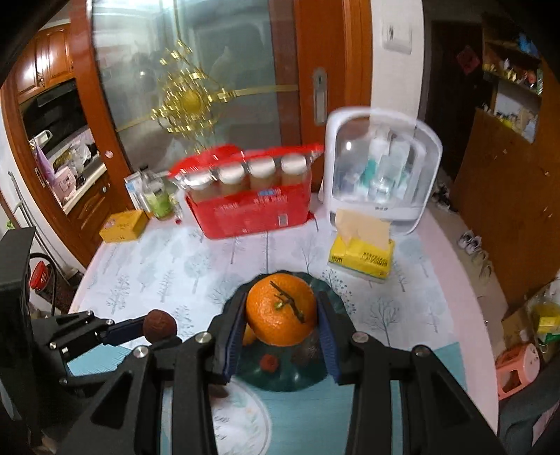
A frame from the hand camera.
Pushing the large orange seen at (279, 324) to the yellow tissue pack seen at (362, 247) moves it, in depth from the camera, farther
Vertical direction in the photo, the large orange seen at (279, 324) to the yellow tissue pack: up.
